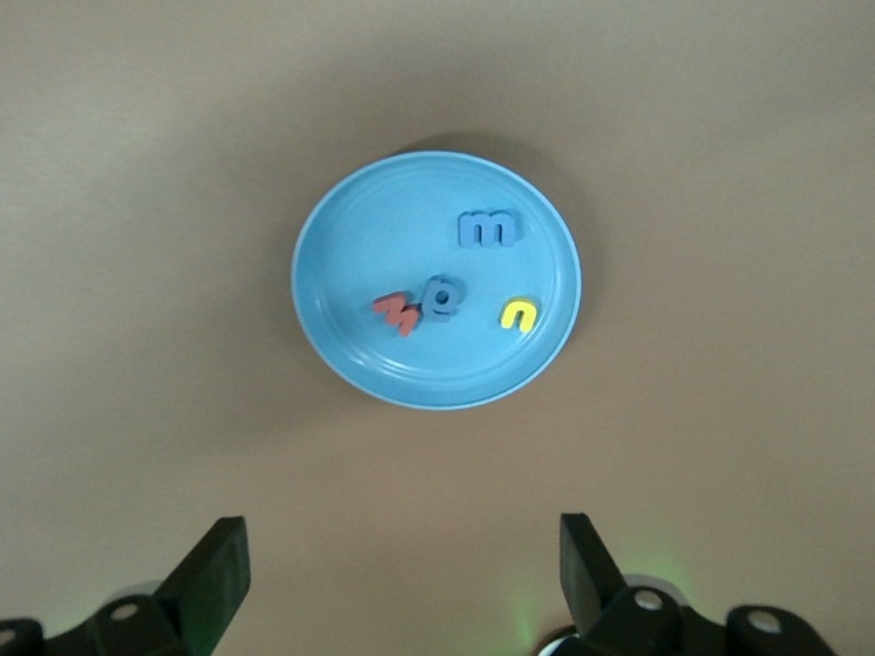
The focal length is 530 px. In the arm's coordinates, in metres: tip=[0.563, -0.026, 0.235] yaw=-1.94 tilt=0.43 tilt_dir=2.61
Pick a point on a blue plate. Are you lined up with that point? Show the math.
Blue plate: pixel (387, 231)
Where the gripper would land: (444, 241)
Gap right in the picture ≈ -0.039 m
Gap up in the picture ≈ 0.007 m
Picture right, in the arm's axes = (cos(yaw), sin(yaw)) = (cos(-1.94), sin(-1.94)) = (-0.361, -0.933)
Picture up, in the arm's axes = (-sin(yaw), cos(yaw)) = (0.933, -0.361)
Move = gap right × picture right + gap up × picture up = -0.039 × (-0.361, -0.933) + 0.007 × (0.933, -0.361) = (0.021, 0.034) m
Goal = tip + move = (0.563, -0.026) + (0.021, 0.034) = (0.584, 0.008) m
Length of the move = √(0.021² + 0.034²) = 0.040 m
Lined up (within 0.02 m)? 0.040 ≥ 0.02, so no
